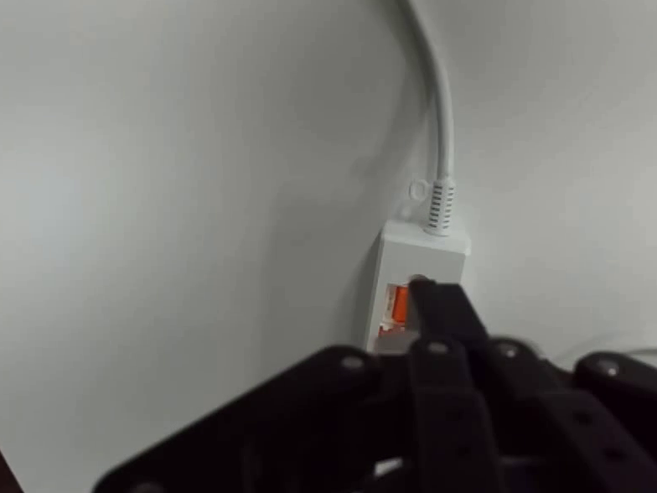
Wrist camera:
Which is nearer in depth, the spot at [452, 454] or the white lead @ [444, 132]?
The spot at [452, 454].
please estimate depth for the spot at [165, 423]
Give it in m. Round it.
0.43 m.
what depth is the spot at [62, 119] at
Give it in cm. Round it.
38 cm.
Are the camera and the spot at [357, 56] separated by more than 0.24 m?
Yes.
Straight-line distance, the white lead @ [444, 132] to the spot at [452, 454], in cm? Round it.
27 cm.
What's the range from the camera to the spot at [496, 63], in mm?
329 mm.
